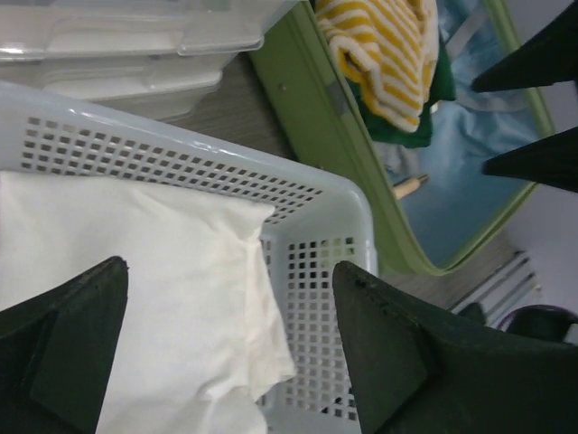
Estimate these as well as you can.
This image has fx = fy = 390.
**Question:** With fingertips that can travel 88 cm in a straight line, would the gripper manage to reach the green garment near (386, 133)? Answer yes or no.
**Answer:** yes

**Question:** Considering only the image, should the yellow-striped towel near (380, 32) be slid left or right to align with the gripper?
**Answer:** left

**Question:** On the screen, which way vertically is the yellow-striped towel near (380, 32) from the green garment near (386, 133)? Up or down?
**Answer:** up

